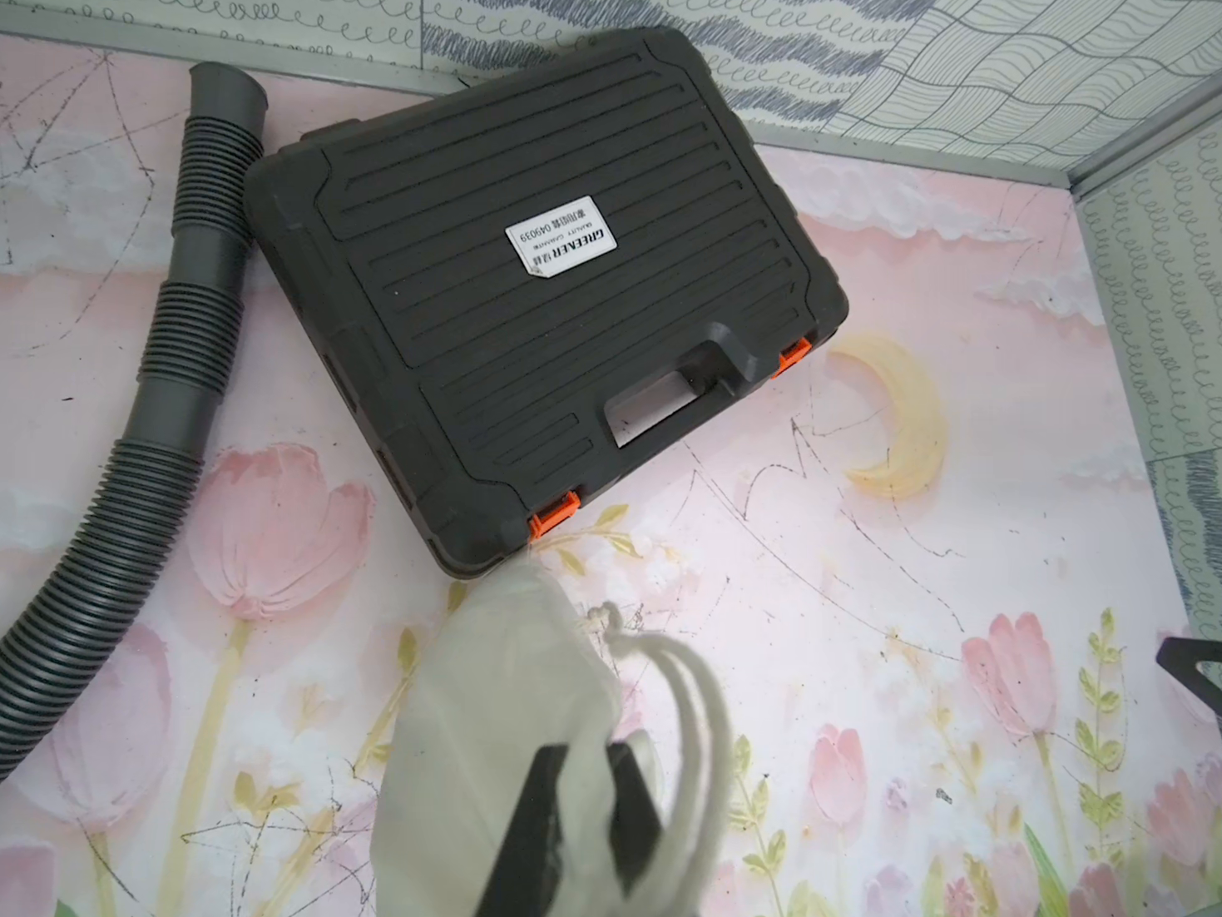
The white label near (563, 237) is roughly 0.041 meters across.
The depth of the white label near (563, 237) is 0.386 meters.
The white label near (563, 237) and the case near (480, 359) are 0.105 meters apart.
